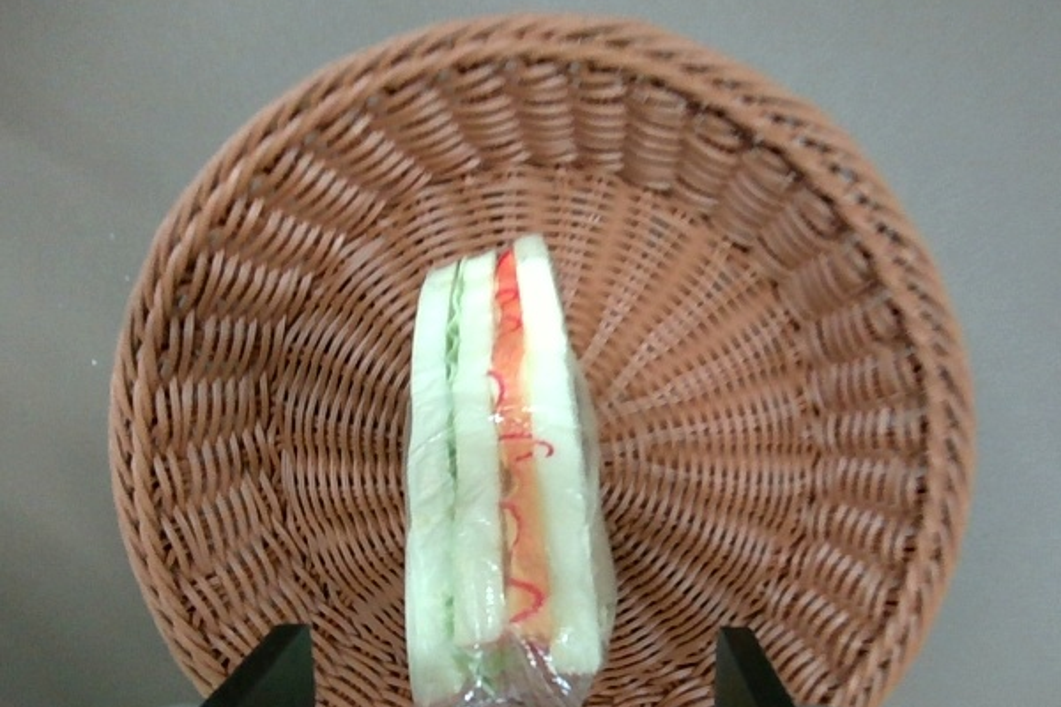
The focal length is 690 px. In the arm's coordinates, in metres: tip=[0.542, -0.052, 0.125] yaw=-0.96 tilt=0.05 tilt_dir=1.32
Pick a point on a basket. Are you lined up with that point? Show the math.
Basket: pixel (764, 333)
Where the gripper would land: (519, 637)
Gap right in the image ≈ 0.085 m
Gap up in the image ≈ 0.070 m
Image right, in the arm's axes = (cos(yaw), sin(yaw)) = (cos(-0.96), sin(-0.96)) = (0.574, -0.819)
Image up, in the arm's axes = (-sin(yaw), cos(yaw)) = (0.819, 0.574)
Move = gap right * image right + gap up * image up = 0.085 * (0.574, -0.819) + 0.070 * (0.819, 0.574) = (0.106, -0.029) m
Goal = tip + move = (0.542, -0.052) + (0.106, -0.029) = (0.648, -0.081) m
Length of the move = sqrt(0.106^2 + (-0.029)^2) = 0.110 m
Lined up (within 0.02 m)? 0.110 >= 0.02, so no
